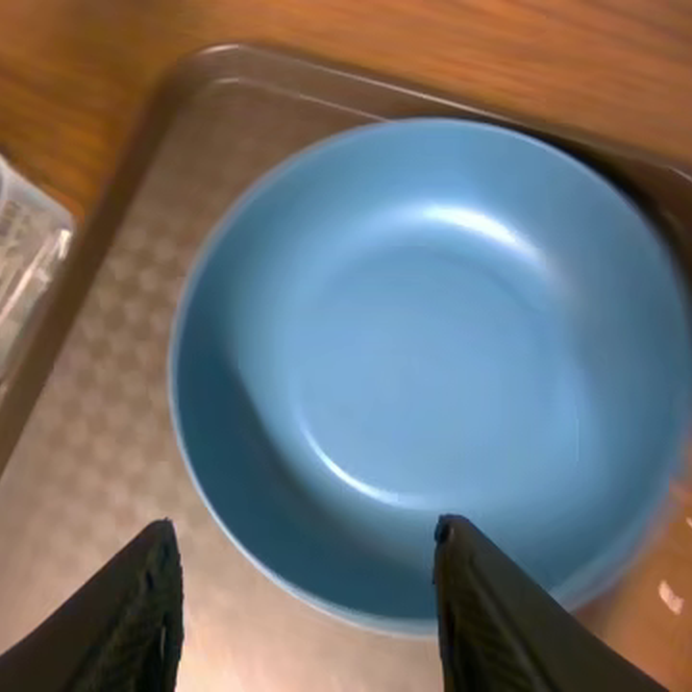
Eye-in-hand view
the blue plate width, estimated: 7.8 in
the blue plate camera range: 11.3 in
